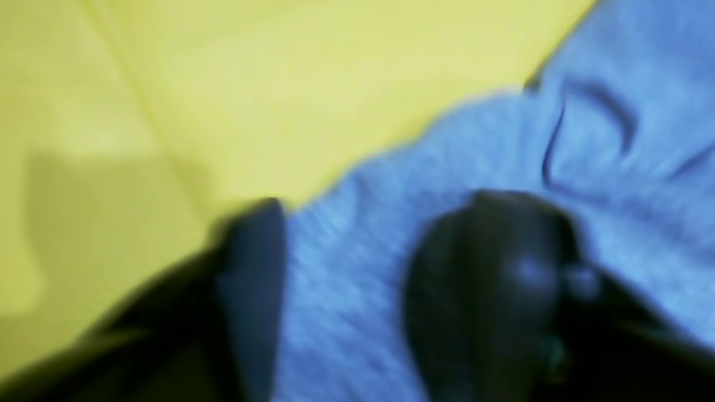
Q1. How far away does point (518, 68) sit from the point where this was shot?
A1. Around 7.1 in

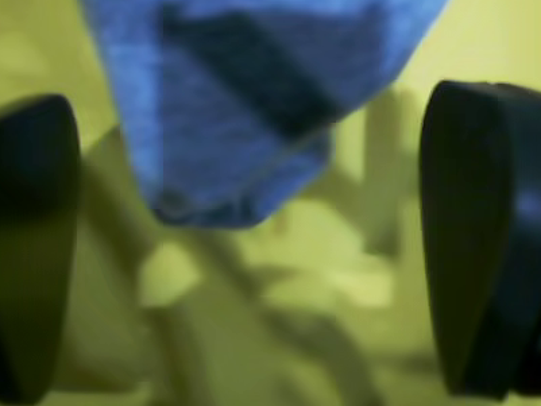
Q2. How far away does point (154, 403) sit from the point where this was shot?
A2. Around 8.8 in

